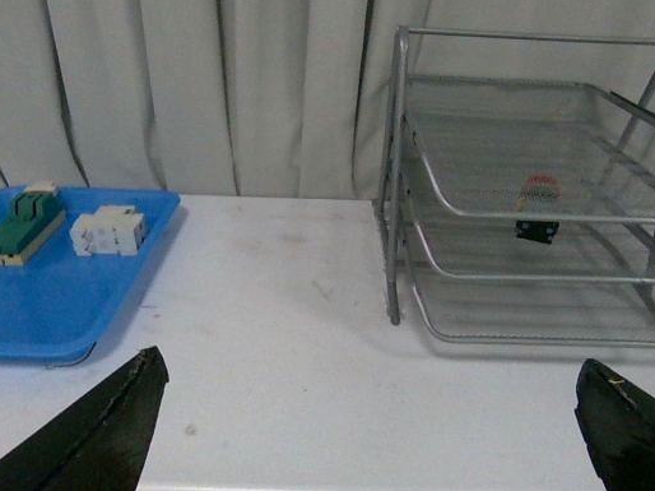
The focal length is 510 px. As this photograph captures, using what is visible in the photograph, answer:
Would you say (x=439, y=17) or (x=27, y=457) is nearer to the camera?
(x=27, y=457)

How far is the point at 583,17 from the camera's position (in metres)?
0.605

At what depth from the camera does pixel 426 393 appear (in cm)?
43.9

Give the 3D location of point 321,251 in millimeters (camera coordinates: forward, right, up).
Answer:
(635, -7, -8)

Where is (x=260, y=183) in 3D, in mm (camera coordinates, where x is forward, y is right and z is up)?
(740, -97, 91)

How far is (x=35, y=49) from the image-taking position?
622mm

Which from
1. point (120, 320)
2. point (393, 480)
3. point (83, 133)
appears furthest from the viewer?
point (83, 133)

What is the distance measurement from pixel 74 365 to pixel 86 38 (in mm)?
403

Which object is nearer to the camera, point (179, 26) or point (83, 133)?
point (179, 26)

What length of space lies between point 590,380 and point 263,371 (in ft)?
1.261

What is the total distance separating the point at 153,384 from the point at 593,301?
0.573 m

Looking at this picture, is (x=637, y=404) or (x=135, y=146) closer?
(x=637, y=404)

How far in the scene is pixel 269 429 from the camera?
0.401 metres

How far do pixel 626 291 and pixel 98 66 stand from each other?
0.690 m

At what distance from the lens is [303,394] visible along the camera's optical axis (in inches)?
17.03

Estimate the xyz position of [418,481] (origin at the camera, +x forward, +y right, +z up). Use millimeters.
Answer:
(367, 66, -171)

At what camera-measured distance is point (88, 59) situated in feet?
2.063

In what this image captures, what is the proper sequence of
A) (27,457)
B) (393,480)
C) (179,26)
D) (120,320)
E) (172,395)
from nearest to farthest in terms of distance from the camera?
1. (27,457)
2. (393,480)
3. (172,395)
4. (120,320)
5. (179,26)

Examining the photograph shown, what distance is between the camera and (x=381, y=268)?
60.7 cm

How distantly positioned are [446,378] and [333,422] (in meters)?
0.114

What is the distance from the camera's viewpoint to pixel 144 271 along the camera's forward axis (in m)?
0.585

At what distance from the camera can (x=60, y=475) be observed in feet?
0.218

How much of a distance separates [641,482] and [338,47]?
0.603 meters
